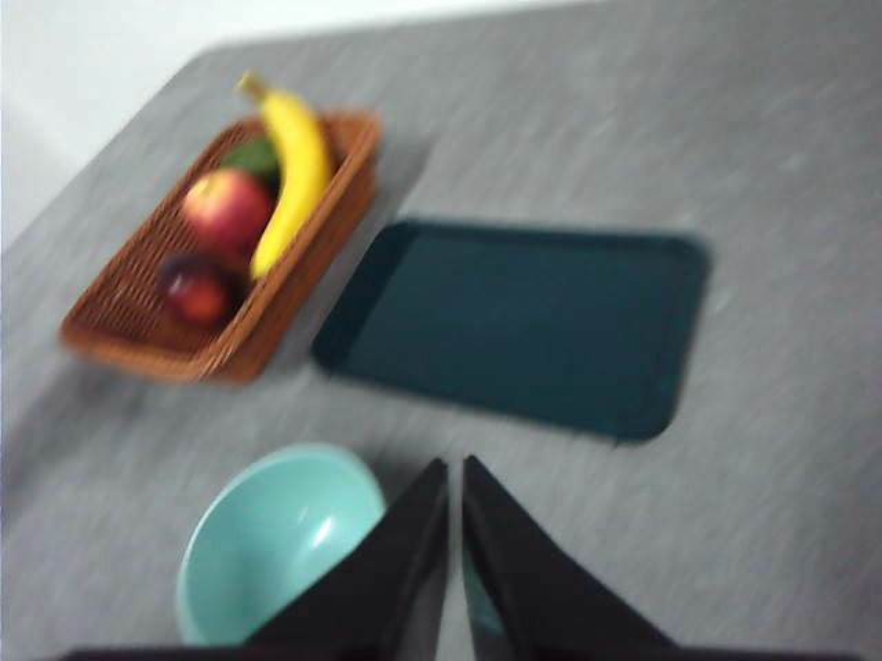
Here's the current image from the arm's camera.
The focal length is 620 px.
lateral correction for the teal bowl at pixel (x=277, y=541) = Left.
the teal bowl at pixel (x=277, y=541) forward offset from the gripper tips along the approach axis = 7.9 inches.
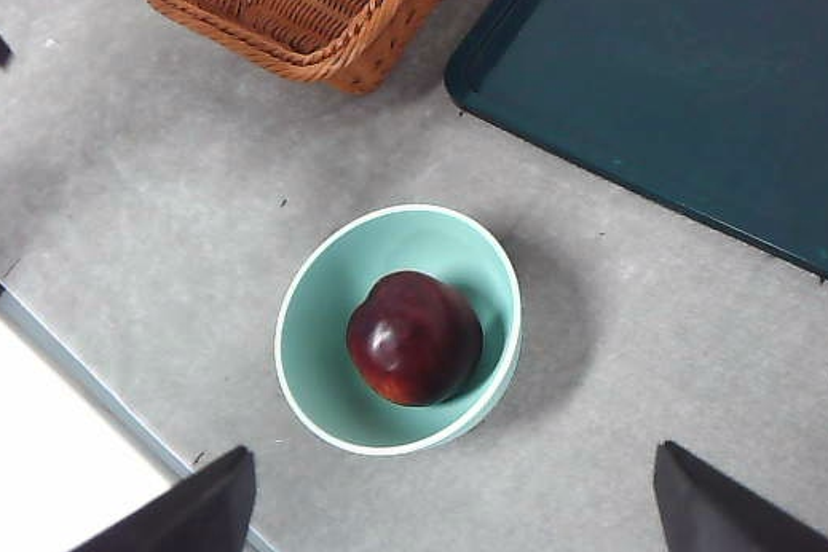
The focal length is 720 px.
lateral correction for the teal bowl at pixel (x=316, y=394) = Left.
the teal bowl at pixel (x=316, y=394) forward offset from the gripper tips along the approach axis = 7.2 inches.
